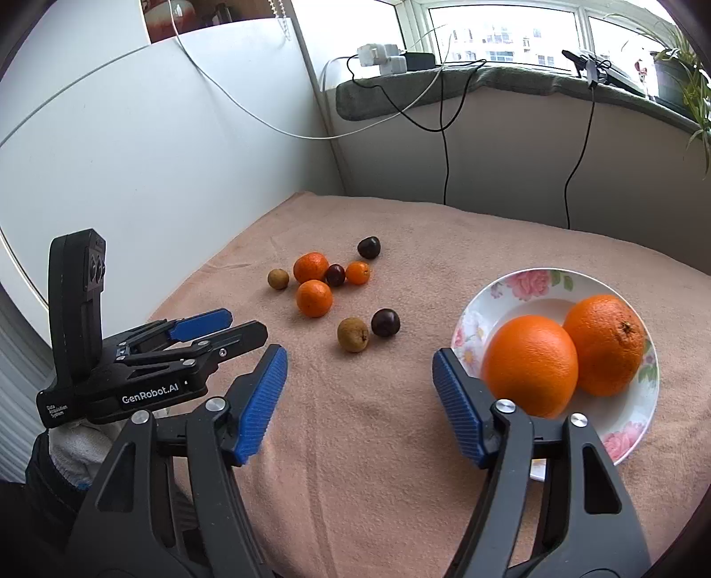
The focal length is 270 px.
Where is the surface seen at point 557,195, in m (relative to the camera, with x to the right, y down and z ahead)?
(0.340, -0.145, 0.358)

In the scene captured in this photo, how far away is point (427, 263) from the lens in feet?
0.97

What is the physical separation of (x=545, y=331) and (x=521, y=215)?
1.246 ft

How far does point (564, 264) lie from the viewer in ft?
0.78

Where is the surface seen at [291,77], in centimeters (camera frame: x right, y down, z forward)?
(-13.3, -41.5, 43.3)

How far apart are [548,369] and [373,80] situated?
52.7 centimetres

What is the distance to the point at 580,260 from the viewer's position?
23.4cm

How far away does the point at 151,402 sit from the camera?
101 mm

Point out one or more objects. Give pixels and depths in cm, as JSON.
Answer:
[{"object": "floral white plate", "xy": [538, 282], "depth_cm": 20.4}, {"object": "power strip", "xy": [382, 58], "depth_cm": 39.6}]

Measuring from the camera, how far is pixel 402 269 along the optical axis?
29.9cm

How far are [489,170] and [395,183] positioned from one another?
20.5 centimetres

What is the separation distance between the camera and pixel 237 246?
17.02 inches

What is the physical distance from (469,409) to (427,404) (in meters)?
0.12

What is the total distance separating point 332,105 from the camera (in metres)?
0.50

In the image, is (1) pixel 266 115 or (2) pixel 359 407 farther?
(1) pixel 266 115

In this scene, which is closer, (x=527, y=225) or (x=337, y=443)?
(x=337, y=443)

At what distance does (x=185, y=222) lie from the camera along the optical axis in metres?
0.36

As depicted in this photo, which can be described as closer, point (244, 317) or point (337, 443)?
point (337, 443)
